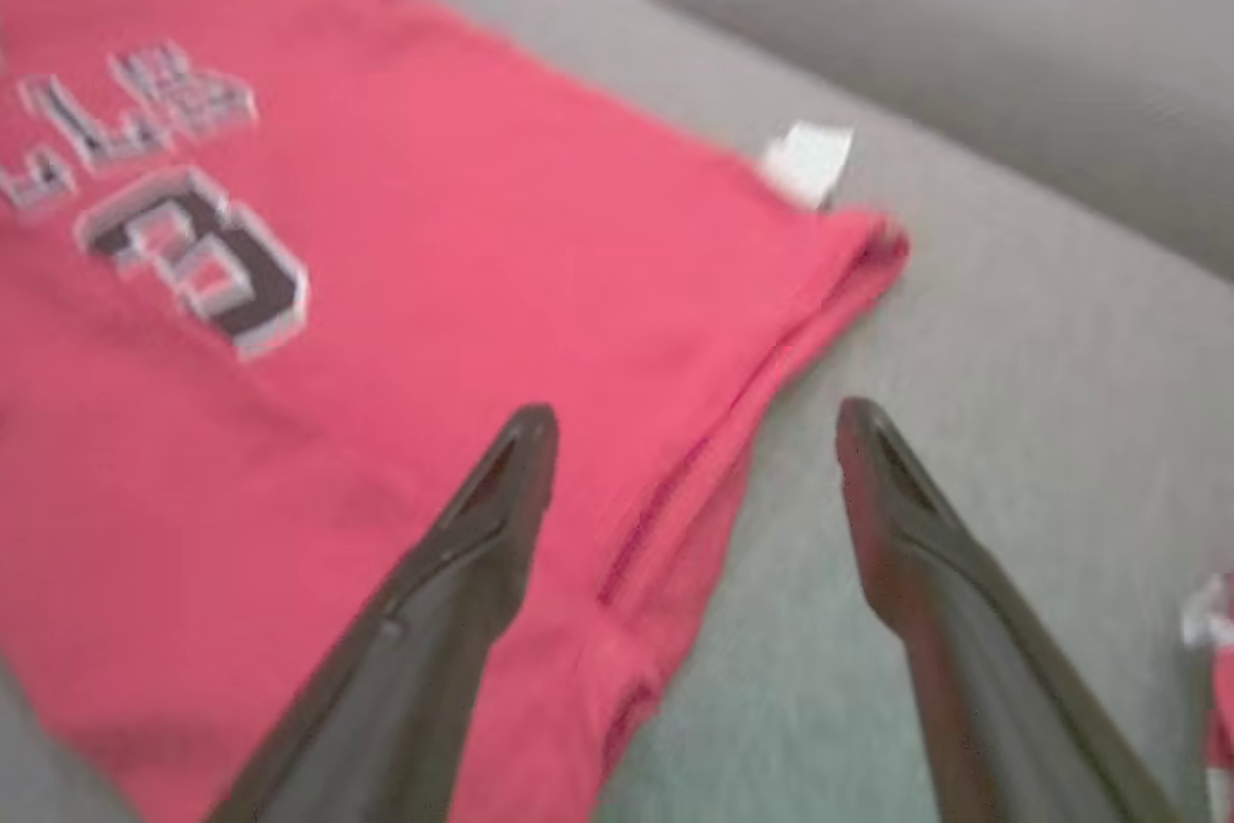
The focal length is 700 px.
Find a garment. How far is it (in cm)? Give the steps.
Position in the image: (414, 271)
Endpoints: (14, 669), (457, 14)
Size in the image = √((457 - 14)² + (669 - 14)²) = 791 px
Physical size ≈ 24.7 cm
Distance from the camera = focal length · physical size / size in the image = 700 · 24.7 / 791 = 21.9 cm
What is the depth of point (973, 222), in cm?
26.5
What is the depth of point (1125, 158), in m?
0.41
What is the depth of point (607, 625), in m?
0.15
